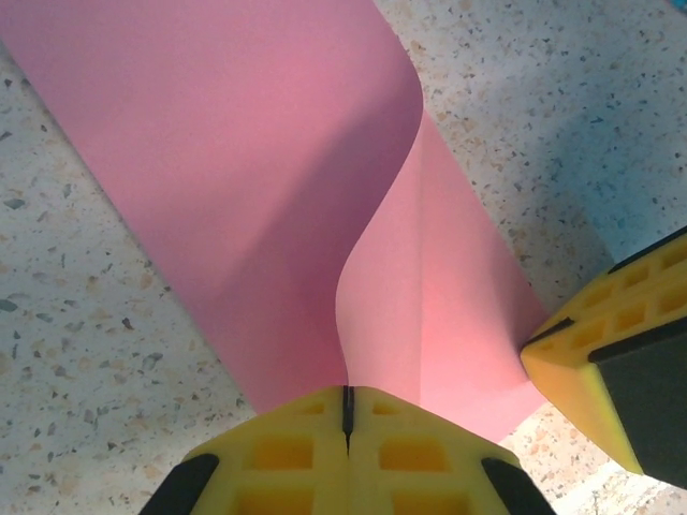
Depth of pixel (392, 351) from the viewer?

5 inches

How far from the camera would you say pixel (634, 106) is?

6 inches

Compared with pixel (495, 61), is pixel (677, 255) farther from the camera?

No

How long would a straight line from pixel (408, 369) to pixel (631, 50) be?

6 inches

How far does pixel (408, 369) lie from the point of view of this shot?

5 inches

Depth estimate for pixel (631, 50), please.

6 inches

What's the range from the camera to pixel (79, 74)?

4 inches

